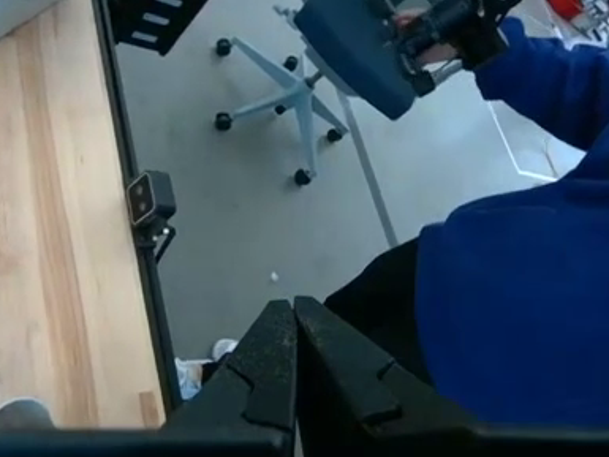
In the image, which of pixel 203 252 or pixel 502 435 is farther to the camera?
pixel 203 252

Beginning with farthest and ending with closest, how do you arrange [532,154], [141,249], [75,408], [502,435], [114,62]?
[532,154] → [114,62] → [141,249] → [75,408] → [502,435]

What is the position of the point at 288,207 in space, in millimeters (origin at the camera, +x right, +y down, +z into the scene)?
(-66, -78, 1962)

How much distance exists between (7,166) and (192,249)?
1140mm

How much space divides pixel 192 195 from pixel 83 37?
43.33 inches

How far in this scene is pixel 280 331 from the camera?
8.7 cm

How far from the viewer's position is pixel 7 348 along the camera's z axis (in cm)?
39.0

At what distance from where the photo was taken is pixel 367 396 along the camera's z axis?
0.067 m

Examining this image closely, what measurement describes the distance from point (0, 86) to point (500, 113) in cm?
380.1

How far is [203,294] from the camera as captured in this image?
154.3 centimetres

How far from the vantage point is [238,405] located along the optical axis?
6.2 cm

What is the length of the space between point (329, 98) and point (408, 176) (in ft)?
1.889

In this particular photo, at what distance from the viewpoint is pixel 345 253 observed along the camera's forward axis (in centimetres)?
208.7

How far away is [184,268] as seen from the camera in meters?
1.532

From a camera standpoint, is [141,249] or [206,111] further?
[206,111]

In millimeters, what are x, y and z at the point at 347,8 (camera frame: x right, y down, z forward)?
(143, -762, 1802)

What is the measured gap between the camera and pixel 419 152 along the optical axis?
2855 mm
